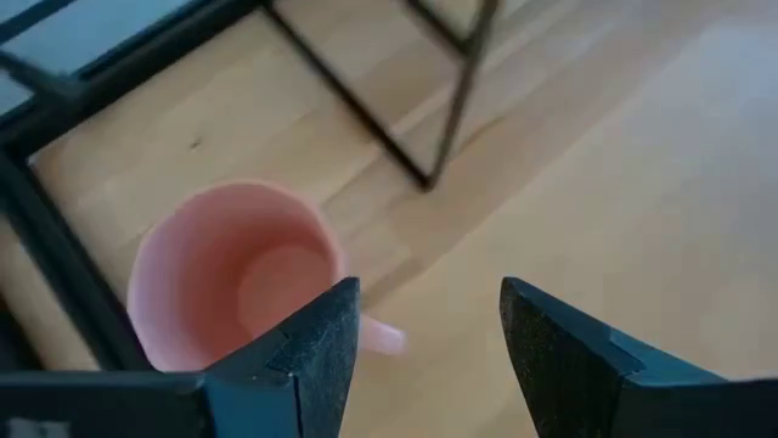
Q1. Compute the distance between the fingertips and the pink mug at (214, 303).
A1. 16.2 centimetres.

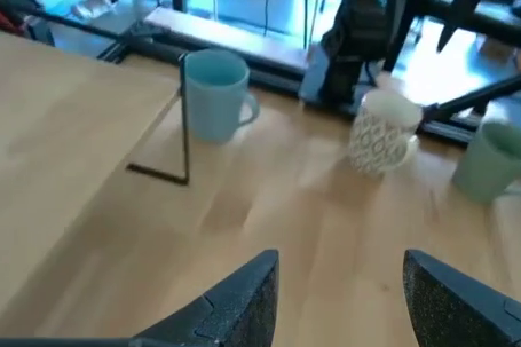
Q2. Compute the distance between the fingertips and the grey-patterned mug at (389, 115).
A2. 41.8 centimetres.

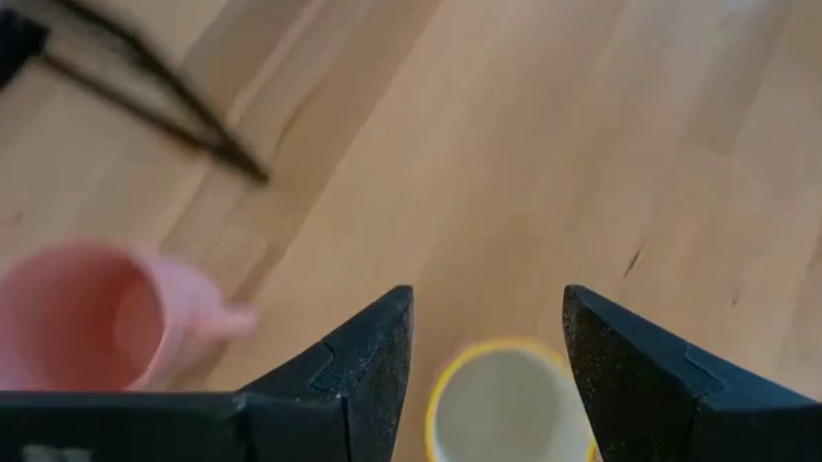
Q3. Compute the distance between the fingertips and the pink mug at (115, 315).
A3. 30.2 centimetres.

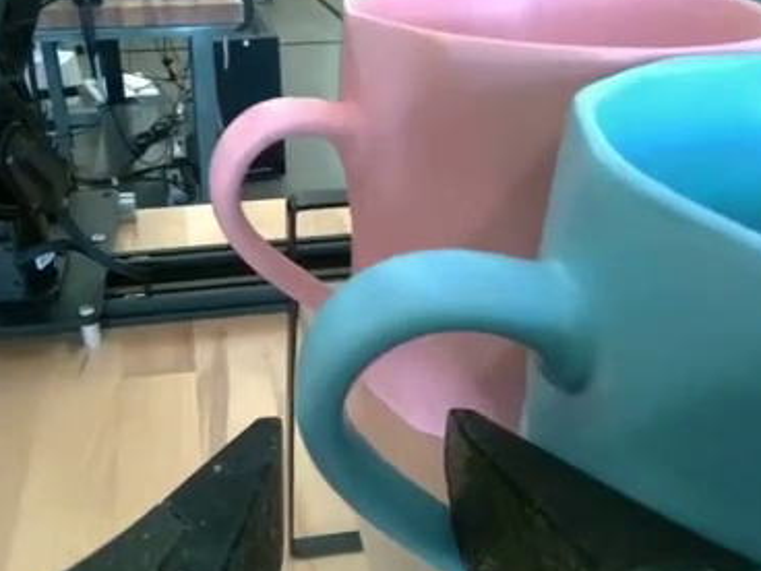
Q4. Compute the distance between the fingertips and the blue mug at (728, 311).
A4. 5.8 centimetres.

